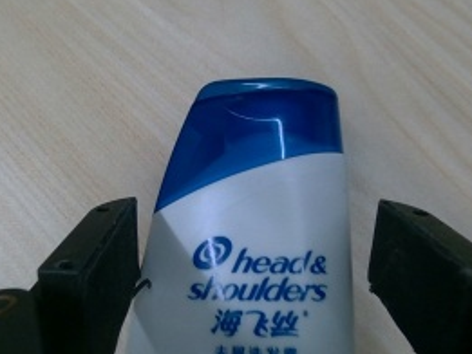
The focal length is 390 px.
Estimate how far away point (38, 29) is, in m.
0.14
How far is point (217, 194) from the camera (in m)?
0.10
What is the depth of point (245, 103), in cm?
10.1
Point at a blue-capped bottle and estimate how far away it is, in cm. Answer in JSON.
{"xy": [239, 344], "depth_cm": 8.8}
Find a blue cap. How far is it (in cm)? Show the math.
Location: (261, 121)
Endpoints: (175, 149), (335, 99)
Apparent size = sqrt((335 - 175)**2 + (149 - 99)**2) = 168 px
Physical size ~ 4.5 cm
Distance from the camera = focal length * physical size / apparent size = 390 * 4.5 / 168 = 10.4 cm
